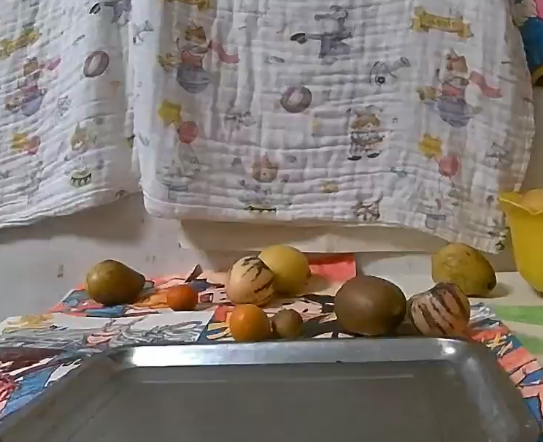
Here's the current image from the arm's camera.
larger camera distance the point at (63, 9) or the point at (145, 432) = point at (63, 9)
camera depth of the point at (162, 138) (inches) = 25
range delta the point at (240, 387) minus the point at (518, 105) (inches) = -8
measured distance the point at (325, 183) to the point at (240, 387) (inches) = 13
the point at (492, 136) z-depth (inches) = 23
